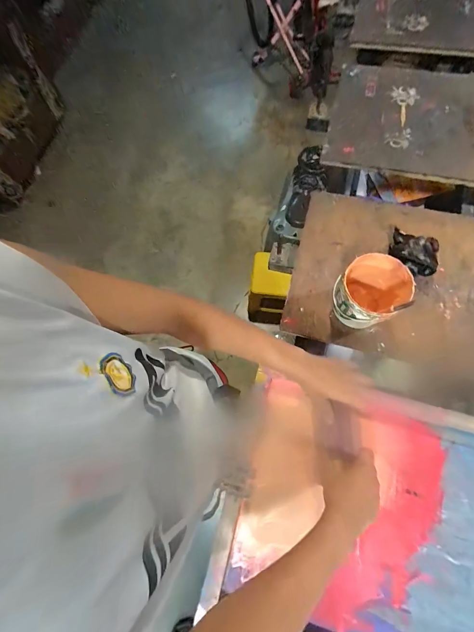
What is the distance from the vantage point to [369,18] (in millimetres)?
955

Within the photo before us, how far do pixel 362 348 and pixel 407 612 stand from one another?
1.480 ft

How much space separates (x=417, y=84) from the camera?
0.87 metres

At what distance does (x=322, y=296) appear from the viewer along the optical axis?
65.3 cm

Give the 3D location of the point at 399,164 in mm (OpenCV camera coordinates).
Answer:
(466, -436, 792)

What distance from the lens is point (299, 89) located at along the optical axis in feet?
7.33

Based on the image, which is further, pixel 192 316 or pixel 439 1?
pixel 439 1

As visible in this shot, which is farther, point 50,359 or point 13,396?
point 50,359

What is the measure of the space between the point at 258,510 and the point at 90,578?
412mm

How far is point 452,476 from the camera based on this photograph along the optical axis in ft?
1.69

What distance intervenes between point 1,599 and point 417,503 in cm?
61.2

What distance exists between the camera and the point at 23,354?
0.628ft

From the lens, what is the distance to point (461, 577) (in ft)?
1.54

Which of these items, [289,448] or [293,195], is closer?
[289,448]

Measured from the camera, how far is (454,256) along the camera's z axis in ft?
2.17

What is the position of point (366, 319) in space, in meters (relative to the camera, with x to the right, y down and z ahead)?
(0.258, 0.007, 0.551)

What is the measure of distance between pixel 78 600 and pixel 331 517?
0.998 feet

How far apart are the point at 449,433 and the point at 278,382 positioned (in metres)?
0.34

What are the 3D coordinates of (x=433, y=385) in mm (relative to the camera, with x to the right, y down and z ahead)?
(425, 151, 597)

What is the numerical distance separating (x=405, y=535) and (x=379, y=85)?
119.0cm

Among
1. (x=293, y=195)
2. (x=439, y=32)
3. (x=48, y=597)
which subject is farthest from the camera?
(x=293, y=195)

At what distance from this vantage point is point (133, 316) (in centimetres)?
39.1

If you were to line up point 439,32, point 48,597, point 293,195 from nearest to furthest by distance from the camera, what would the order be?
1. point 48,597
2. point 439,32
3. point 293,195
